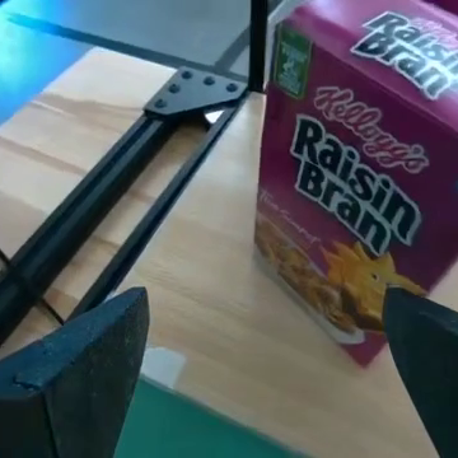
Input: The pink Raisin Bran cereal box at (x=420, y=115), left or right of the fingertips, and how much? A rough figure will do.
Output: 3 centimeters to the right, more or less.
